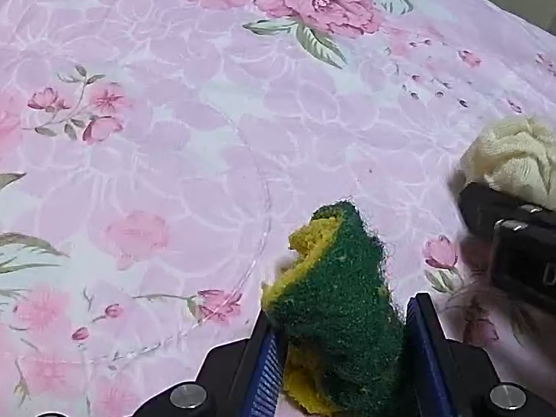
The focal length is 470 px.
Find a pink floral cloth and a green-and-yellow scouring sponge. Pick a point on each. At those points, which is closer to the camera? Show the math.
Pink floral cloth: pixel (27, 165), depth ~ 13.2 cm
Green-and-yellow scouring sponge: pixel (349, 360), depth ~ 9.9 cm
Depths: 9.9 < 13.2
Closer to the camera: green-and-yellow scouring sponge
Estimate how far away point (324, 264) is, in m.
0.094
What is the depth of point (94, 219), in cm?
13.1
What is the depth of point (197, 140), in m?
0.167
